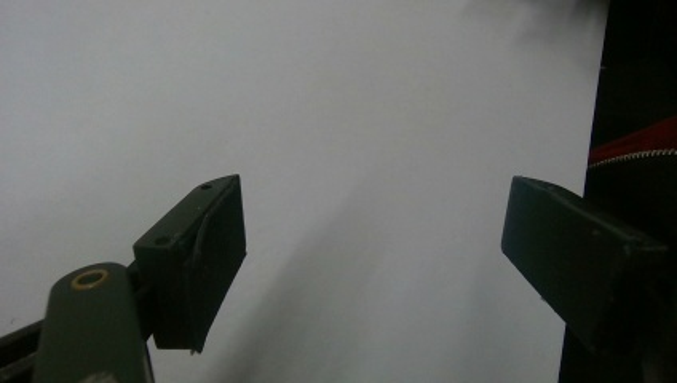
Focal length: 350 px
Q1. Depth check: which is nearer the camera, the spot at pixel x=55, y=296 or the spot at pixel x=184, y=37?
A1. The spot at pixel x=55, y=296

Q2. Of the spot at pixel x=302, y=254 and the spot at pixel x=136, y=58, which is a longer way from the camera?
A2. The spot at pixel x=136, y=58

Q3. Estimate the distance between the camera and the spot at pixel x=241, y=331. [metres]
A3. About 0.130 meters

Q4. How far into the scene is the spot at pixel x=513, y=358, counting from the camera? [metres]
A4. About 0.140 meters

